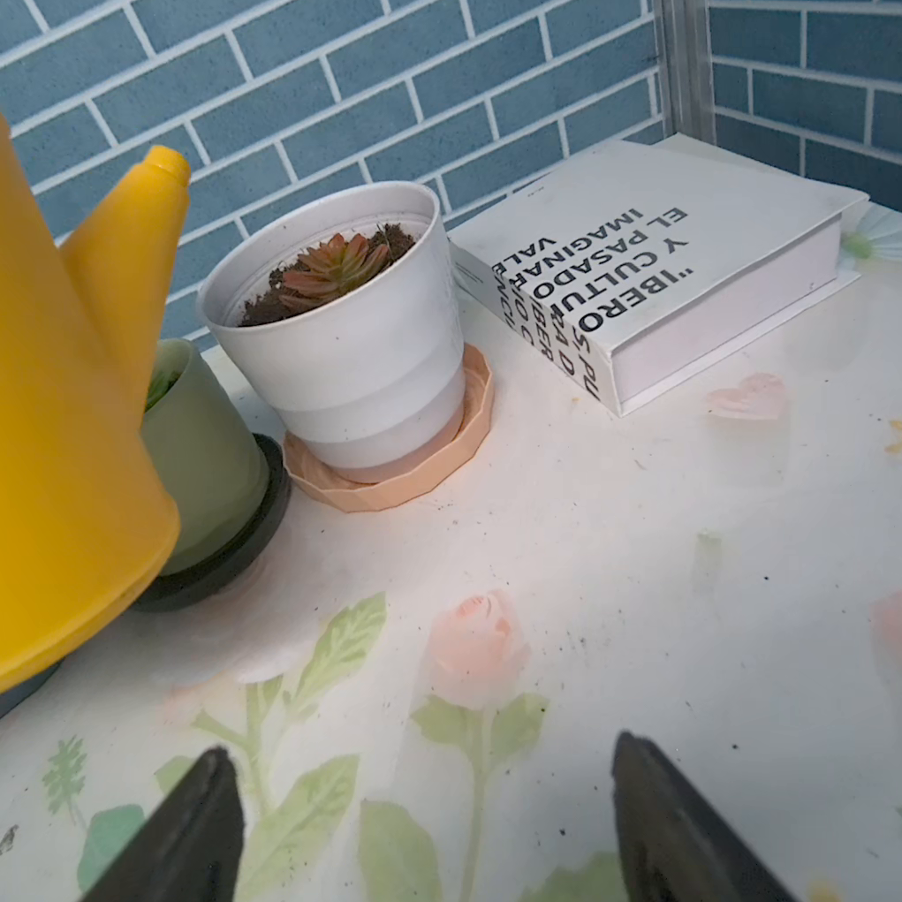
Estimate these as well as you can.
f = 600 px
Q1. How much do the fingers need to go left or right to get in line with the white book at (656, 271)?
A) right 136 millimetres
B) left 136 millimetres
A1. A

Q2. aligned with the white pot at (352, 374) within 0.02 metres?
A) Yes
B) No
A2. B

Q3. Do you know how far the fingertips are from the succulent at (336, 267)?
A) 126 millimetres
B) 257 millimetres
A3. B

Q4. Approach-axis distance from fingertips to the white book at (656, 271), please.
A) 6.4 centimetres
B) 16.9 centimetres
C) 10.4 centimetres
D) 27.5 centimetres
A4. D

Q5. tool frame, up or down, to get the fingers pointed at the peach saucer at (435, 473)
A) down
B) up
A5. A

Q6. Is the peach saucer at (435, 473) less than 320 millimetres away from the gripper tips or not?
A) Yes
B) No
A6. A

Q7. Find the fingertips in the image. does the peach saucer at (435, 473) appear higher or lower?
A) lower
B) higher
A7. B

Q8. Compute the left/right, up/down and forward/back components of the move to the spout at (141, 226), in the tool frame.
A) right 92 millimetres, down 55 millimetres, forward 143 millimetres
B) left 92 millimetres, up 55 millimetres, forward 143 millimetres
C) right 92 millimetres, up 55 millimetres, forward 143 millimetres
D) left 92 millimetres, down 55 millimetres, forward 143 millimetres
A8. B

